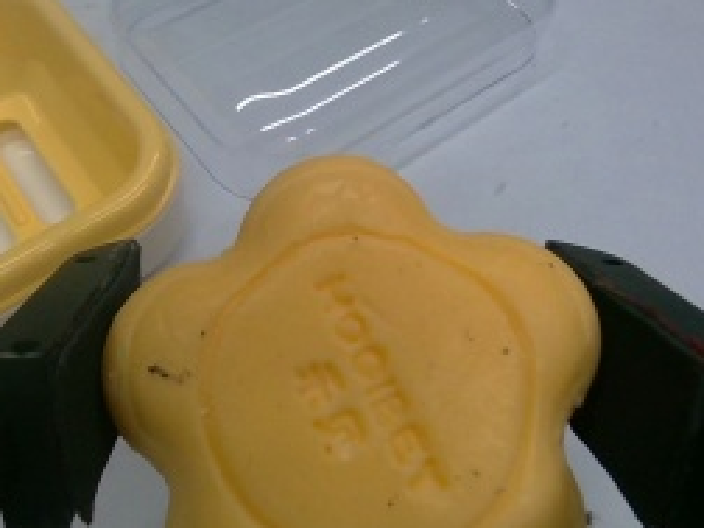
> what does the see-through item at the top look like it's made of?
It looks like thin, clear plastic.
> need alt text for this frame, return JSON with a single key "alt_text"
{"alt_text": "Dark gripper jaws holding a yellow flower-shaped object, with a yellow slotted container and a clear plastic tray behind it on a pale surface"}
> depth check: the point at 277,409 vs the point at 266,169, which is farther
The point at 266,169
> I need to know: is the point at 467,1 over 0.097 m from the camera? (yes/no)
Yes
> What depth does the camera see the yellow flower-shaped soap at pixel 353,395 at?
0.066 m
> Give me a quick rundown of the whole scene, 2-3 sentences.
A gripper with two dark jaws is holding a yellow flower-shaped piece with raised or stamped lettering on its face. Behind it, on a pale surface, are a clear plastic tray or lid and part of a yellow container with slots in its base. The held piece has a few dark specks and marks on it.
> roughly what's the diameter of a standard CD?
A standard CD is 120 mm (12 cm) in diameter.
> The point at 423,261 is how far from the camera?
0.071 m
